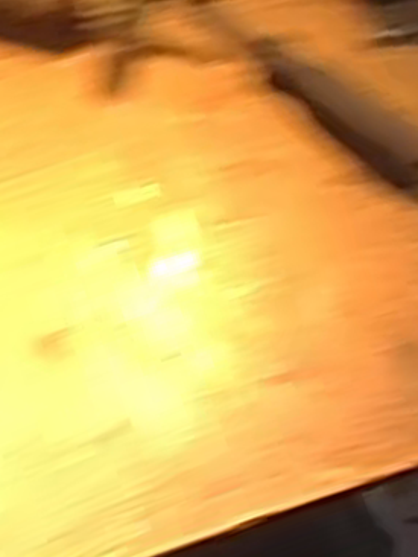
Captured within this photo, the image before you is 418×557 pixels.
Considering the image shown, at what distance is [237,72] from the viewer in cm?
40.5

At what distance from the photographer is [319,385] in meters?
0.371

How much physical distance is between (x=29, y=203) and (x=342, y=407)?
0.432ft

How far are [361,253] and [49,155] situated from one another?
0.387 feet

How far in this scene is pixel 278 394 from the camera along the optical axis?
37.0cm

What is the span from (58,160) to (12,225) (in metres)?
0.029

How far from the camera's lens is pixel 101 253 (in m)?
0.385

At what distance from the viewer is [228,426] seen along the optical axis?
1.200 ft

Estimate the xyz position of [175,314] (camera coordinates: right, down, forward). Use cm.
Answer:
(-1.1, 1.2, 37.9)

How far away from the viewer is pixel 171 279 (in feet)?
1.257

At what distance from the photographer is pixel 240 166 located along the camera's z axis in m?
0.395

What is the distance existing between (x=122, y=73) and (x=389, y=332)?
0.453ft

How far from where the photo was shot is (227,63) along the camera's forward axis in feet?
1.330

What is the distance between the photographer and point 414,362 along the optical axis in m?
0.374

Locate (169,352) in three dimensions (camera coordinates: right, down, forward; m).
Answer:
(-0.013, 0.025, 0.375)

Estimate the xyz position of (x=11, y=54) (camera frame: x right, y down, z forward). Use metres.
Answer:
(-0.074, -0.084, 0.407)

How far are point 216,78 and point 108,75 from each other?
0.040m

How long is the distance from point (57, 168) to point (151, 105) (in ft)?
0.138
